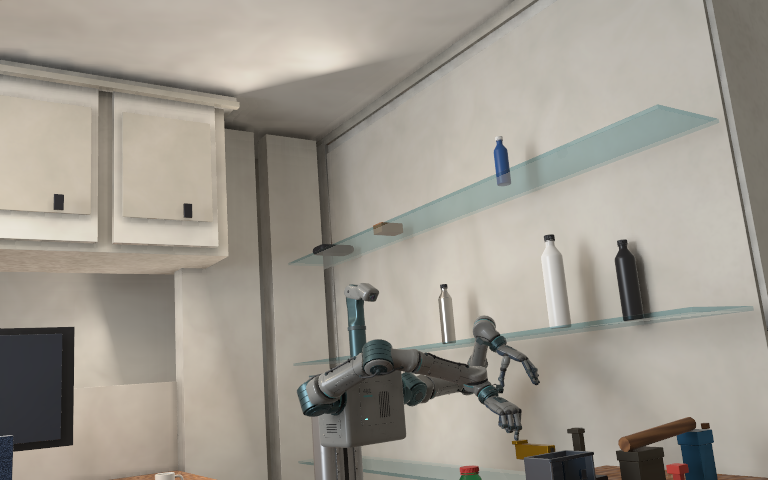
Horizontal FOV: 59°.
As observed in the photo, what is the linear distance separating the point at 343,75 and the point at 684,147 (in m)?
1.85

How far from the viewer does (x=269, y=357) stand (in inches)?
157.12

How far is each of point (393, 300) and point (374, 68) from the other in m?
1.21

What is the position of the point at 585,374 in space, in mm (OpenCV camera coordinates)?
(750, 501, 2552)

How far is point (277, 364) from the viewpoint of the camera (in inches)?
153.82

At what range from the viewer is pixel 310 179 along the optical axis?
14.042 ft

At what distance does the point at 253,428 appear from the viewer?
3755 mm

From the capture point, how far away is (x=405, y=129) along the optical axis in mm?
3634

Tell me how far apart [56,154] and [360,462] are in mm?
1941

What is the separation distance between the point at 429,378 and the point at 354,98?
189.5 cm

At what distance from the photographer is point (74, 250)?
10.219ft

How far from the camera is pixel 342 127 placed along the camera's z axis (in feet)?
13.81

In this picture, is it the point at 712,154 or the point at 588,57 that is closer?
the point at 712,154

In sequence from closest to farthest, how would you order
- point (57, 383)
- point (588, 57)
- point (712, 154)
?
point (712, 154)
point (588, 57)
point (57, 383)

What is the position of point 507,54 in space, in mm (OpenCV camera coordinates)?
(538, -808, 2988)

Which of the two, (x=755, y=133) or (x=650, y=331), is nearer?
(x=755, y=133)

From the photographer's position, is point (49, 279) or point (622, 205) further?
point (49, 279)

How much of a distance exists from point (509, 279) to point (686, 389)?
89.3 centimetres

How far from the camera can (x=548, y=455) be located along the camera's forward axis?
1.73 m

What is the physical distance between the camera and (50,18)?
9.252ft

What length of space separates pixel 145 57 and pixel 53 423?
166.5 centimetres

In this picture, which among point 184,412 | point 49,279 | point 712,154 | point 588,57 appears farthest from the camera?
point 49,279

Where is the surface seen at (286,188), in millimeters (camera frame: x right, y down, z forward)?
(-594, -314, 4176)
